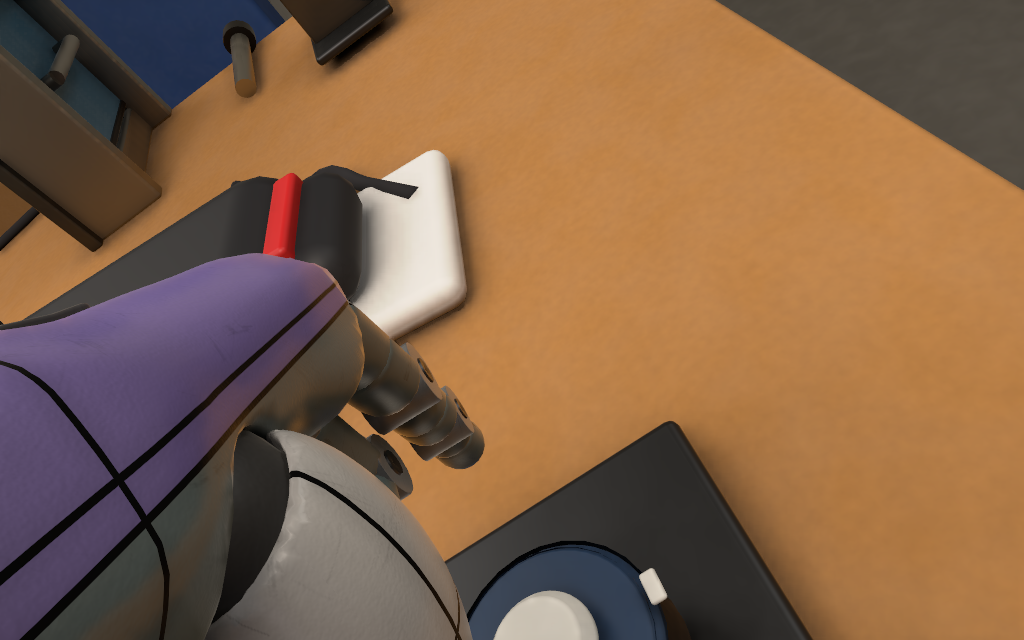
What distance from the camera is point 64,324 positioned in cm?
8.4

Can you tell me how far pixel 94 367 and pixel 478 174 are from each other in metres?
0.467

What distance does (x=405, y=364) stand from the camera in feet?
0.549

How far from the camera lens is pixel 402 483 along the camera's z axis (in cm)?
17.7

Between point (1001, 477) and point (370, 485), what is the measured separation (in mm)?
238

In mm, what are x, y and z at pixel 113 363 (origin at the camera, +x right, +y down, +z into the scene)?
(-38, 4, 75)

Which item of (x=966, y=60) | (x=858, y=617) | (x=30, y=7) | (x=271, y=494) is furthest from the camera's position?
(x=966, y=60)

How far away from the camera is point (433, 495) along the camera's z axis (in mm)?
376

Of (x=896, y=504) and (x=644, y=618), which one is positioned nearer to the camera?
(x=644, y=618)

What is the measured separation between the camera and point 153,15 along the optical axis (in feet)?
7.054

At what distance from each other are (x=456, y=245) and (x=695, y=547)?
0.814 feet

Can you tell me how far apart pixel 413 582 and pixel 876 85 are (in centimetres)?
155.1

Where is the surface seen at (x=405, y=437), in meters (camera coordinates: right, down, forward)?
(-0.026, 0.028, 0.192)

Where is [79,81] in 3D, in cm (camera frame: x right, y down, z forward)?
(-48.1, -26.5, 88.3)

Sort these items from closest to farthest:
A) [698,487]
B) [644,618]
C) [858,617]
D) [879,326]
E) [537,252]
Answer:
1. [644,618]
2. [858,617]
3. [698,487]
4. [879,326]
5. [537,252]

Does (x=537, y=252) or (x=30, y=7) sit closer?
(x=537, y=252)

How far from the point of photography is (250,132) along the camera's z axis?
80.0 cm

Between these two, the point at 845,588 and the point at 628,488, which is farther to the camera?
the point at 628,488

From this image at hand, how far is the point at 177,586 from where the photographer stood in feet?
0.223

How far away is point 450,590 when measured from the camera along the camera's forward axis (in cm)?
9.9

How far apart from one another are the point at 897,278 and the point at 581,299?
0.147 meters

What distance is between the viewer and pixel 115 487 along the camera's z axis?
0.217 feet

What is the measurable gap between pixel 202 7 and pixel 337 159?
71.69 inches
